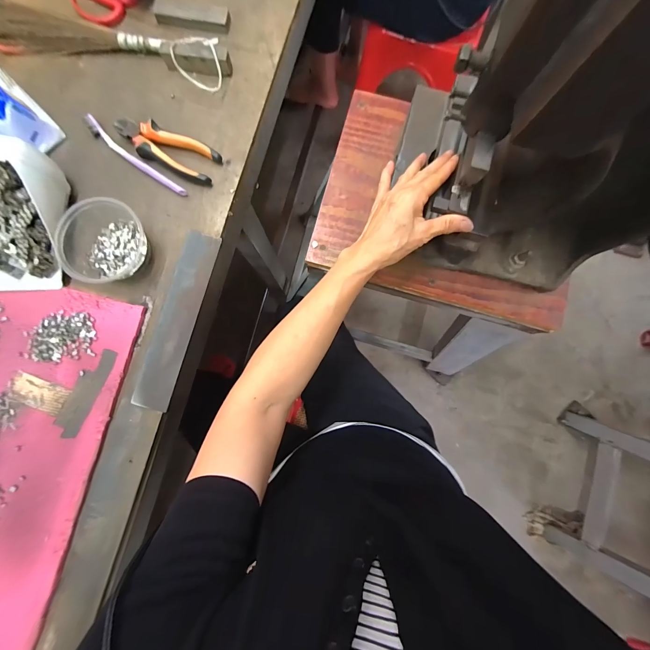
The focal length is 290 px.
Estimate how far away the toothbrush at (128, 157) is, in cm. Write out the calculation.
Opposite edges: (84, 117), (183, 196)
Physical size across the view ≈ 18.2 cm
Size in the image = sqrt((183 - 84)^2 + (196 - 117)^2) = 127 px
Depth = focal length * physical size / size in the image = 290 * 18.2 / 127 = 41.6 cm
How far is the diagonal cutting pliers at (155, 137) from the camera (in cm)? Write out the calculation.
Opposite edges: (125, 119), (220, 165)
Physical size across the view ≈ 15.1 cm
Size in the image = sqrt((220 - 125)^2 + (165 - 119)^2) = 106 px
Depth = focal length * physical size / size in the image = 290 * 15.1 / 106 = 41.3 cm
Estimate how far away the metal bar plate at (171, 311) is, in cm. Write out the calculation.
Opposite edges: (203, 233), (148, 408)
Physical size across the view ≈ 25.3 cm
Size in the image = sqrt((203 - 148)^2 + (408 - 233)^2) = 183 px
Depth = focal length * physical size / size in the image = 290 * 25.3 / 183 = 40.1 cm
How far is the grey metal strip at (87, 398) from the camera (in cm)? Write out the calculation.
Opposite edges: (110, 349), (61, 437)
Physical size across the view ≈ 13.2 cm
Size in the image = sqrt((110 - 61)^2 + (437 - 349)^2) = 101 px
Depth = focal length * physical size / size in the image = 290 * 13.2 / 101 = 37.9 cm
